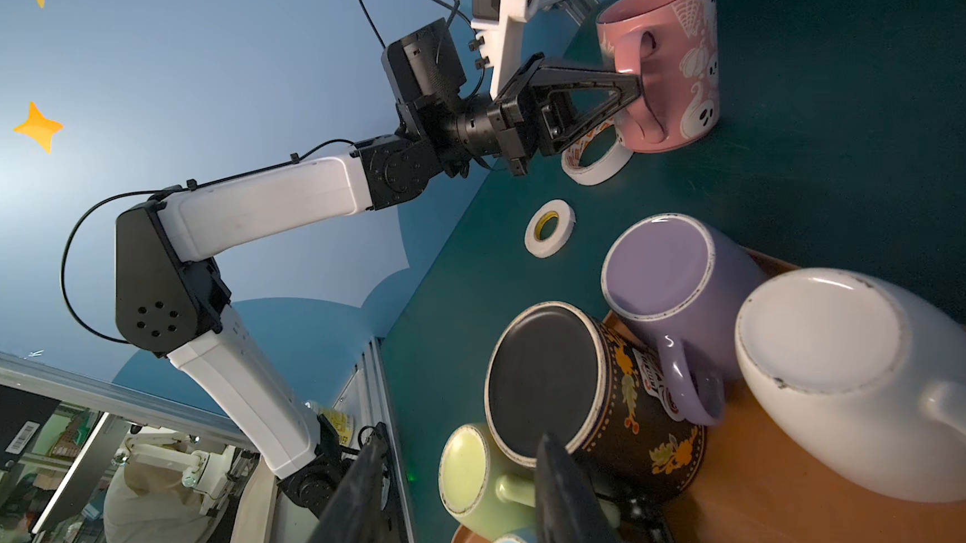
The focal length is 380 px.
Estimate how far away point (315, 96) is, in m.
0.612
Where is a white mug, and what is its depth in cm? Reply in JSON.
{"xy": [840, 382], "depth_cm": 14.4}
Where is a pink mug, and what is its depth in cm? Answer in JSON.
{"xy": [678, 56], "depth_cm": 29.4}
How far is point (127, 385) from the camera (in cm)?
69.1
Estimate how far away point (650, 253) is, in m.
0.254
